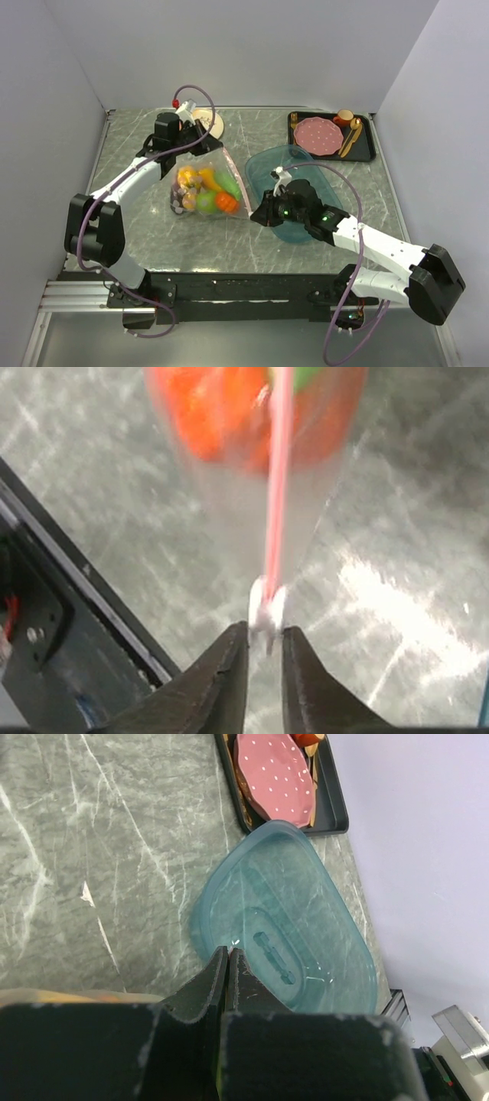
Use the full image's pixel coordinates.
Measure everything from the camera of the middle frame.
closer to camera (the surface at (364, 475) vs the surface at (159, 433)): The surface at (364, 475).
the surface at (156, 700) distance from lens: 9 cm.
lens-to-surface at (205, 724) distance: 8 cm.
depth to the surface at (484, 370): 24 cm.
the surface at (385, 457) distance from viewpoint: 27 cm.
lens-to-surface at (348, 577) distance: 28 cm.
